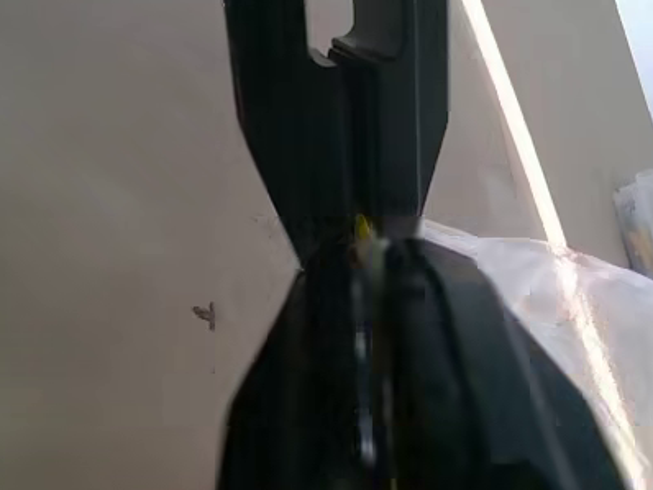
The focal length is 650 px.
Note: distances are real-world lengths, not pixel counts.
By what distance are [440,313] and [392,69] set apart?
0.136 ft

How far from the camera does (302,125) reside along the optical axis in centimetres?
9.8

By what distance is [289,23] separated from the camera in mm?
93

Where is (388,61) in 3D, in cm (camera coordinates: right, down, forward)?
(0.9, -2.8, 9.6)

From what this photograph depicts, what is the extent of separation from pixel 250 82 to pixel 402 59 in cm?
2.3

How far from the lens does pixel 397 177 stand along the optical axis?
0.104m

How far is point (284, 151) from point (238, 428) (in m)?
0.046

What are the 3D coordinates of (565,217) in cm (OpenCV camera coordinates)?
(15.3, -1.8, 41.7)

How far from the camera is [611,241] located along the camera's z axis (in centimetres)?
47.2

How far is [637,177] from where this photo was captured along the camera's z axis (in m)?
0.505

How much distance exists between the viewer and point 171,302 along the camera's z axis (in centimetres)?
17.1

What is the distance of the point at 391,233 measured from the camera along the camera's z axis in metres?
0.109

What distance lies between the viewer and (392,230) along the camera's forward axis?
0.109 meters

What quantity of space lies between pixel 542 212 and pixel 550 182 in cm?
3.4

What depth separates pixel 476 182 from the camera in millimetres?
333

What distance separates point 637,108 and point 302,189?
71.7 cm

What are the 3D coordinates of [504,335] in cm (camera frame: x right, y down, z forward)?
(1.9, 1.0, 7.1)
